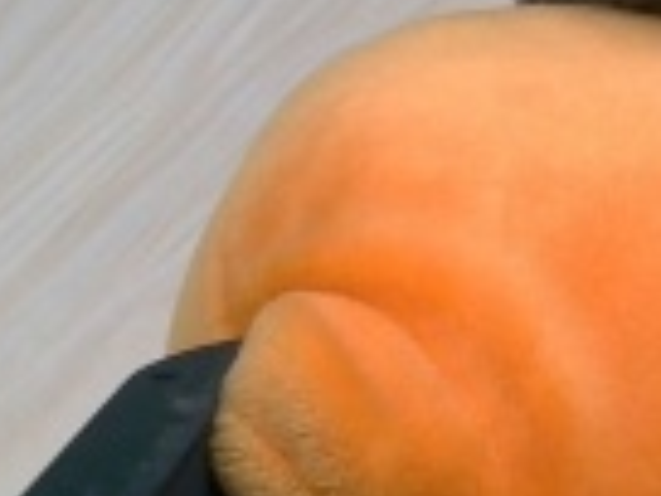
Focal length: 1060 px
Determine the distance from the spot at pixel (x=109, y=245) to the plush @ (x=609, y=464).
[A] 34.9cm
[B] 19.6cm
=> B
how far between the spot at pixel (x=357, y=172) and the spot at pixel (x=182, y=459)
[A] 2.9cm
[B] 6.1cm
=> A
Camera distance of the plush @ (x=609, y=464)?
[A] 31.0cm
[B] 7.6cm
[C] 15.3cm
[D] 62.7cm
=> B
